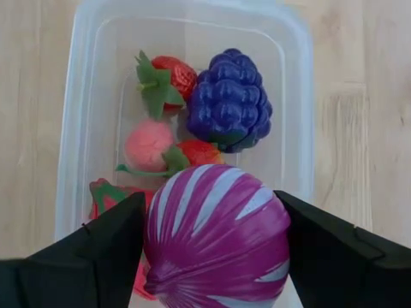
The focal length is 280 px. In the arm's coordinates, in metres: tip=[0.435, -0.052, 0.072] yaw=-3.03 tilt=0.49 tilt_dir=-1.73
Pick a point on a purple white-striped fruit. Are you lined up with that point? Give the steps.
Purple white-striped fruit: pixel (216, 235)
Going straight down, the gripper lands at: (207, 203)
Gap right in the picture: about -0.005 m, ignoring height (the point only appears right of the landing spot because of the viewpoint)
Gap up in the picture: about -0.008 m
Picture right, in the arm's axes = (cos(yaw), sin(yaw)) = (cos(-3.03), sin(-3.03)) = (-0.994, -0.111)
Picture up, in the arm's axes = (-sin(yaw), cos(yaw)) = (0.111, -0.994)
Move = gap right * picture right + gap up * picture up = -0.005 * (-0.994, -0.111) + (-0.008) * (0.111, -0.994) = (0.004, 0.009) m
Target = tip + move = (0.435, -0.052) + (0.004, 0.009) = (0.439, -0.043) m
Length of the move = sqrt(0.004^2 + 0.009^2) = 0.010 m
Lined up (within 0.02 m)? 0.010 < 0.02, so yes
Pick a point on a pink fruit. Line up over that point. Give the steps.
Pink fruit: pixel (148, 143)
Going straight down, the gripper lands at: (207, 203)
Gap right in the picture: about -0.023 m
Gap up in the picture: about 0.031 m
Picture right, in the arm's axes = (cos(yaw), sin(yaw)) = (cos(-3.03), sin(-3.03)) = (-0.994, -0.111)
Picture up, in the arm's axes = (-sin(yaw), cos(yaw)) = (0.111, -0.994)
Move = gap right * picture right + gap up * picture up = -0.023 * (-0.994, -0.111) + 0.031 * (0.111, -0.994) = (0.026, -0.028) m
Target = tip + move = (0.435, -0.052) + (0.026, -0.028) = (0.461, -0.080) m
Length of the move = sqrt(0.026^2 + (-0.028)^2) = 0.038 m
Lined up before the move (within 0.02 m)? 0.038 >= 0.02, so no
